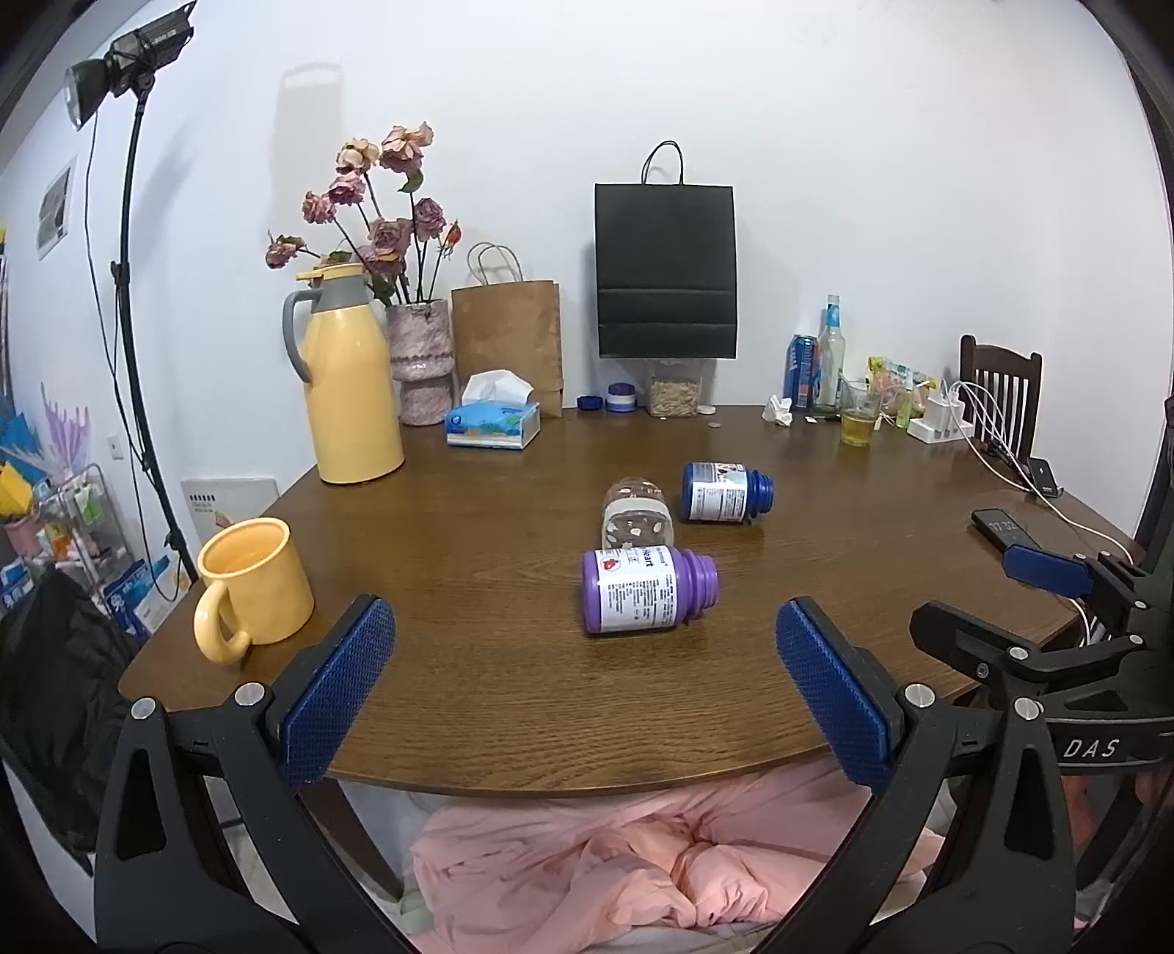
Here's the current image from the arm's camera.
Which way, right or left, should the yellow ceramic mug be pushed, as seen from the camera, to bring it to the middle of the picture? -> right
To crop away whatever lies beyond the yellow ceramic mug, on the side opposite the purple bottle at (x=642, y=588), which edge of the image would you trim, left or right? -> left
